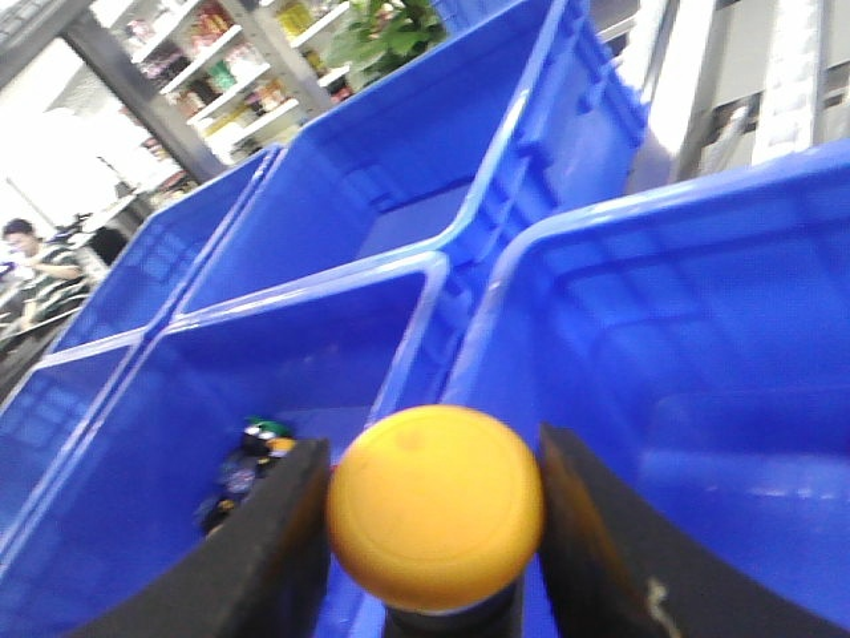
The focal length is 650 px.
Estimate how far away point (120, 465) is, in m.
0.648
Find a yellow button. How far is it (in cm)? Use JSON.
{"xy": [436, 504], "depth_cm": 9.7}
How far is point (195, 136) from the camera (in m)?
1.220
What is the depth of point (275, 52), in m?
1.418
